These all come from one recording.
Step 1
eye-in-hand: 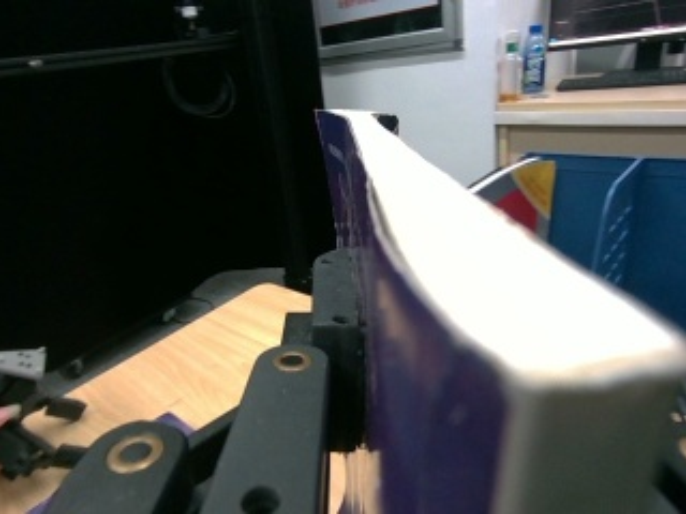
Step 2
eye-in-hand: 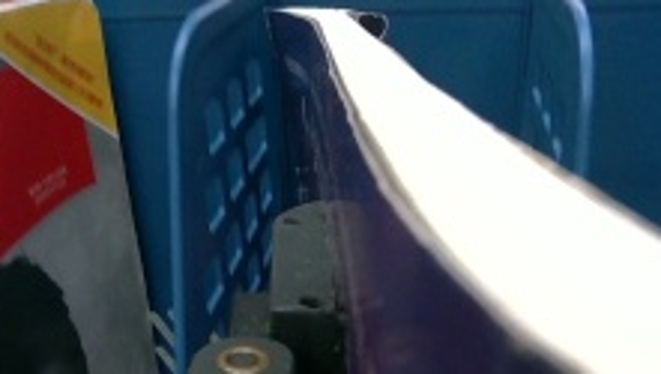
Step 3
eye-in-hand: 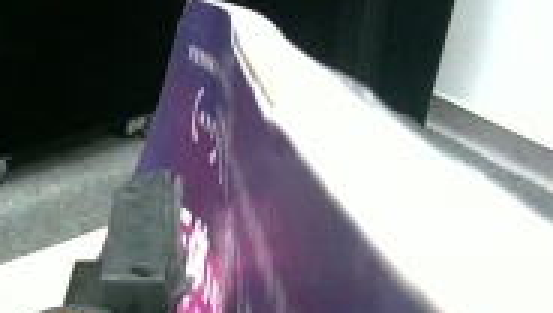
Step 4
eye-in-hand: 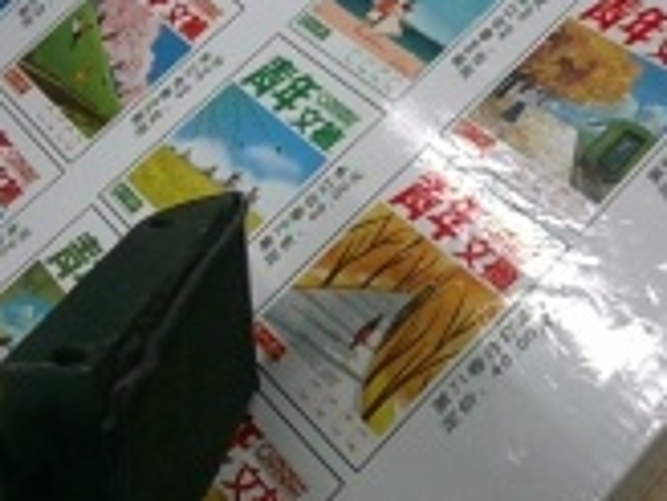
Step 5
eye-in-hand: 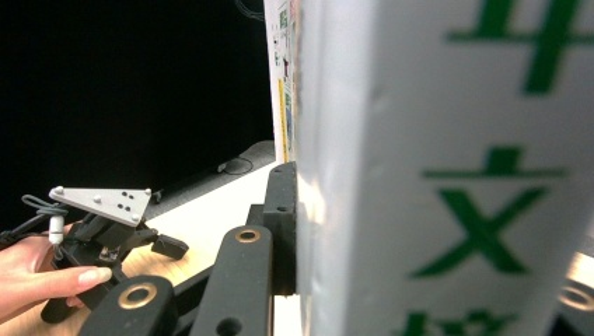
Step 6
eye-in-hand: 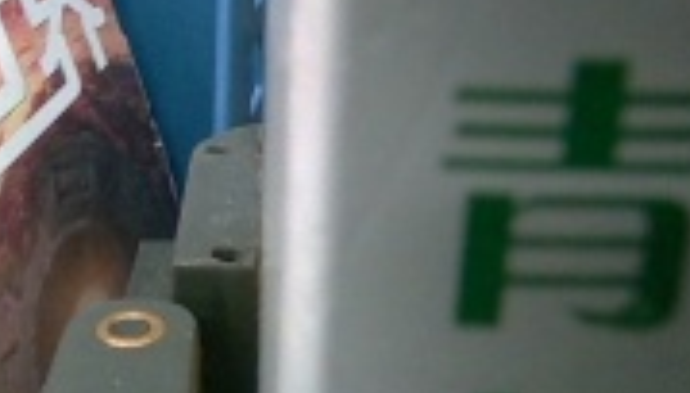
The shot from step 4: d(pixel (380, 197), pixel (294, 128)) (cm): 2
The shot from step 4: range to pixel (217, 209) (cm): 9
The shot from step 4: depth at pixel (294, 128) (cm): 11
